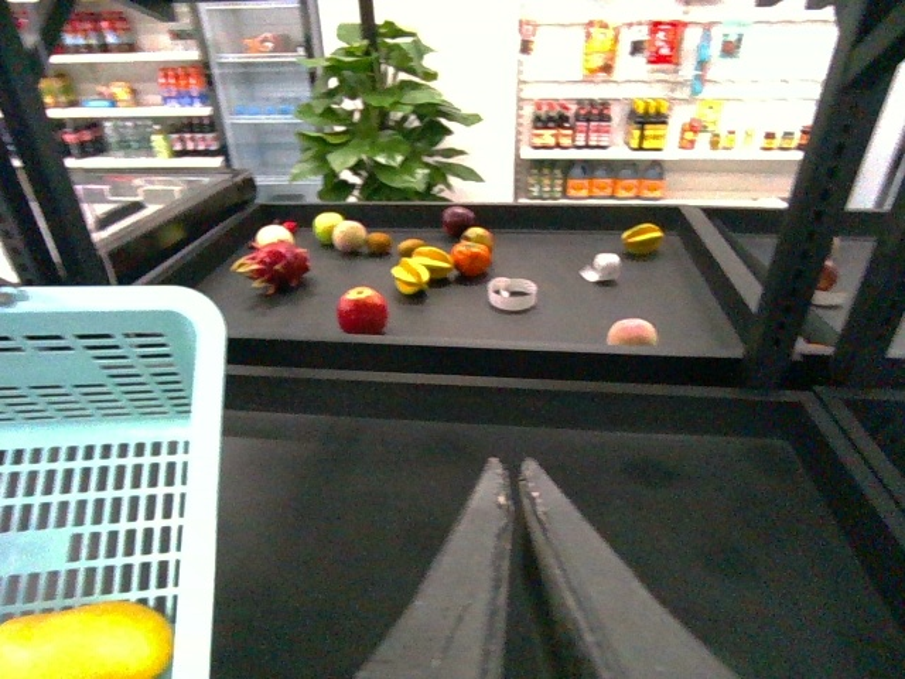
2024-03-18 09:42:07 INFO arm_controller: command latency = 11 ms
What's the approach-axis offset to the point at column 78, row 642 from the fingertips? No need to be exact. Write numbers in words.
sixteen centimetres
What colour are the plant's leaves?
The plant's leaves are green.
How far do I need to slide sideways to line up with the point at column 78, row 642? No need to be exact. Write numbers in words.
twenty-seven centimetres left
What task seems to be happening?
The robot seems to be picking fruit from a shelf and putting it in a basket.
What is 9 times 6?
9 times 6 is 54.
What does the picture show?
A gripper reaches toward a dark shelf with assorted fruit on it, with a pale green basket on the left and stocked store shelves and a leafy plant behind.
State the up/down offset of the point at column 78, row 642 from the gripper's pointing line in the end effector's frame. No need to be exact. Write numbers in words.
thirty centimetres down
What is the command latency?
The command latency is 11 ms.
